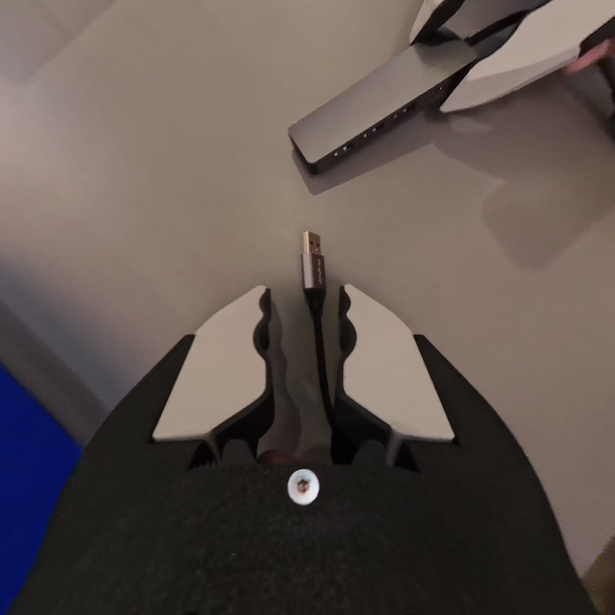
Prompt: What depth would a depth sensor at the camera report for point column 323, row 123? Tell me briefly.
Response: Maybe 148 millimeters.

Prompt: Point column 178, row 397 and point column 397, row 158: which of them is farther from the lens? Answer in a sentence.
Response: That's point column 397, row 158.

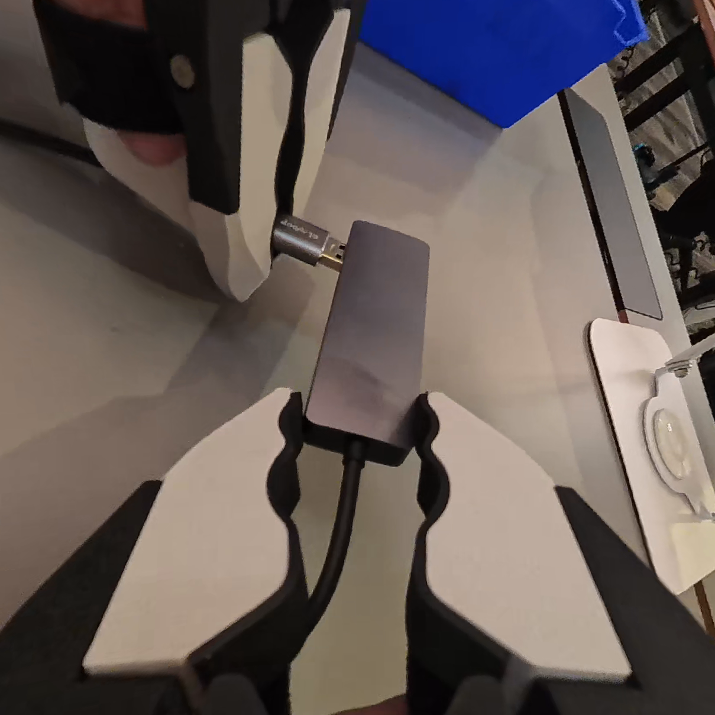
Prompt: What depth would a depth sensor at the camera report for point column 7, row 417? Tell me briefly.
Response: Maybe 139 millimeters.

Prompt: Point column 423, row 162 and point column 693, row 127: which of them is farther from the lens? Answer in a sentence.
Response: That's point column 693, row 127.

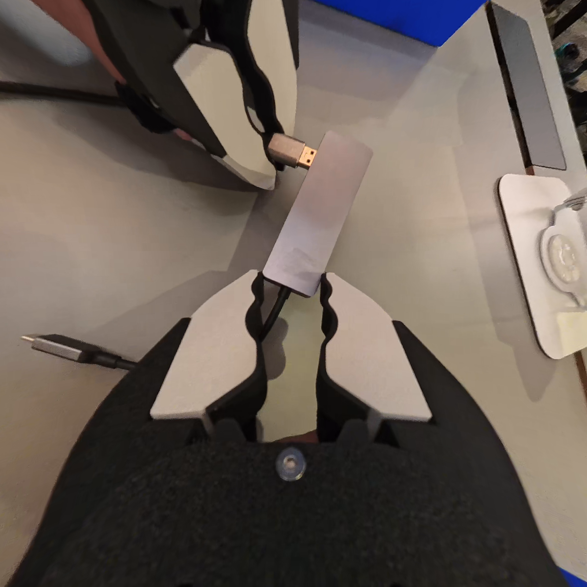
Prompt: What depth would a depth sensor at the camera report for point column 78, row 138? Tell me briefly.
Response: Maybe 146 millimeters.

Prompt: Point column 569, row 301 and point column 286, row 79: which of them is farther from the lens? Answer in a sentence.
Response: That's point column 569, row 301.

